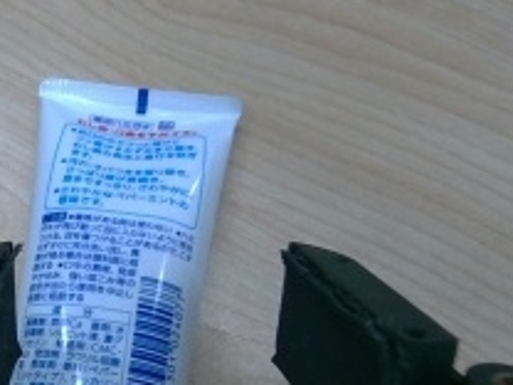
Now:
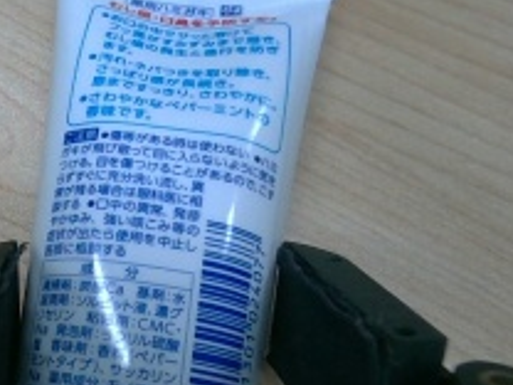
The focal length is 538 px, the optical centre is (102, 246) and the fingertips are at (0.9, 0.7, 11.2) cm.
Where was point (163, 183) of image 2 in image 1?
[111, 250]
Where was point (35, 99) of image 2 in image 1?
[22, 189]
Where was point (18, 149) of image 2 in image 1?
[9, 225]
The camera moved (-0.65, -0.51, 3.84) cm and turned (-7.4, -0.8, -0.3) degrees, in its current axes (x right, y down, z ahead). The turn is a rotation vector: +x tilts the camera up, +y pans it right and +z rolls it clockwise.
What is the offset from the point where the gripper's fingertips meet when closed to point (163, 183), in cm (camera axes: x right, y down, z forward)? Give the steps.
Match in image 1: (111, 250)
Lens distortion: small
Corrected for the turn = (111, 250) rotated by (7.4, 0.8, 0.3) degrees = (119, 180)
Shift in x = 119 - 163 = -44 px
Pixels from centre = 119 - 102 = 17 px
Depth = (focal length · move right - pixels from centre · move ahead) / shift = (538 · (-0.65) - 17 · 3.84) / (-44) = (-349.7 - 65.28) / (-44) = -414.98 / (-44) = 9.4 cm
Right of the camera = (x - centre x) · depth / focal length = (163 - 102) · 9.4 / 538 = 1.1 cm
Down from the camera = (y - centre y) · depth / focal length = (183 - 246) · 9.4 / 538 = -1.1 cm
From the fingertips = (right, down, depth) - fingertips = (1.1, -1.1, 9.4) - (0.9, 0.7, 11.2) = (0.2, -1.8, -1.8) cm
If I closed now, would that point be between the fingertips? no
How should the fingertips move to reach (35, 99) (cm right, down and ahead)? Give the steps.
Match in image 1: (22, 189)
Lens distortion: small
Corrected for the turn = (22, 189) rotated by (7.4, 0.8, 0.3) degrees = (28, 117)
Shift in y = 117 - 99 = 18 px
Pixels from centre = 117 - 246 = -129 px
Depth = (focal length · move down - pixels from centre · move ahead) / shift = (538 · (-0.51) - (-129) · 3.84) / 18 = (-274.38 - (-495.36)) / 18 = 220.98 / 18 = 12.3 cm
Right of the camera = (x - centre x) · depth / focal length = (35 - 102) · 12.3 / 538 = -1.5 cm
Down from the camera = (y - centre y) · depth / focal length = (99 - 246) · 12.3 / 538 = -3.4 cm
From the fingertips = (right, down, depth) - fingertips = (-1.5, -3.4, 12.3) - (0.9, 0.7, 11.2) = (-2.4, -4.1, 1.1) cm
If I closed now, would that point be between the fingertips? no
